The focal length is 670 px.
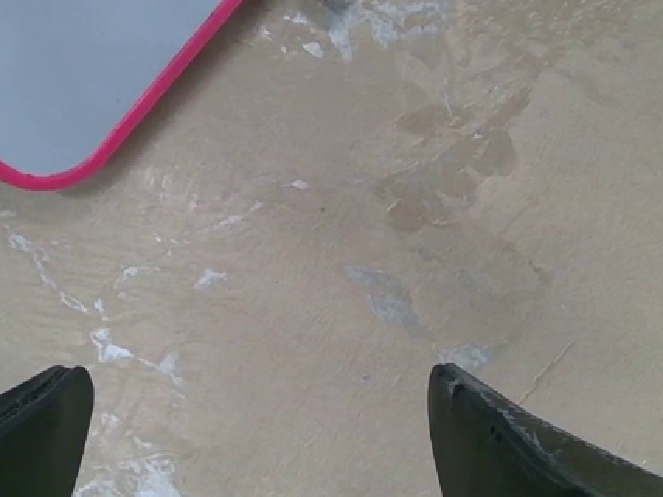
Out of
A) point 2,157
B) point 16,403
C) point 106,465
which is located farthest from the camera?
point 106,465

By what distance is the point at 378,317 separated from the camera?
0.882ft

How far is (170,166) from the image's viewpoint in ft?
0.851

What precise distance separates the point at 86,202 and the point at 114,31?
0.238 feet

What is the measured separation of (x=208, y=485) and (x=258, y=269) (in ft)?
0.296

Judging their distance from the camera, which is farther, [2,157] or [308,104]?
[308,104]

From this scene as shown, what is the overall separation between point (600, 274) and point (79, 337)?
211mm

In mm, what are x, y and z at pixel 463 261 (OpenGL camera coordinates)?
(52, -5, -271)

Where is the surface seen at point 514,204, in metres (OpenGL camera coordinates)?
(0.072, 0.017, -0.272)

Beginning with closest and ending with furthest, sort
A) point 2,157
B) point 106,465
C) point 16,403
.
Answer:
point 16,403, point 2,157, point 106,465

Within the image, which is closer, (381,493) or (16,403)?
(16,403)

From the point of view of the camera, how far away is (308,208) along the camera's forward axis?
265 mm

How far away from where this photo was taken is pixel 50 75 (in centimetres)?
20.9

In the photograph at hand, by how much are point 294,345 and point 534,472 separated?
0.184 metres

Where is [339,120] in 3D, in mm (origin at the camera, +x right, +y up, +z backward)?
(2, 50, -264)

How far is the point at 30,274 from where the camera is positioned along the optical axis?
25.6cm

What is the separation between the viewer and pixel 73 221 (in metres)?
0.257

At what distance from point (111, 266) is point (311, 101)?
0.102 m

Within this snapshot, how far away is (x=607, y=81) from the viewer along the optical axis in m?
0.273

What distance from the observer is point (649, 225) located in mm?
277

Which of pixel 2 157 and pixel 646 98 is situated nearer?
pixel 2 157

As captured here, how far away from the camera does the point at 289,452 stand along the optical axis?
268 millimetres

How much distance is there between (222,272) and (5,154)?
9.1 cm
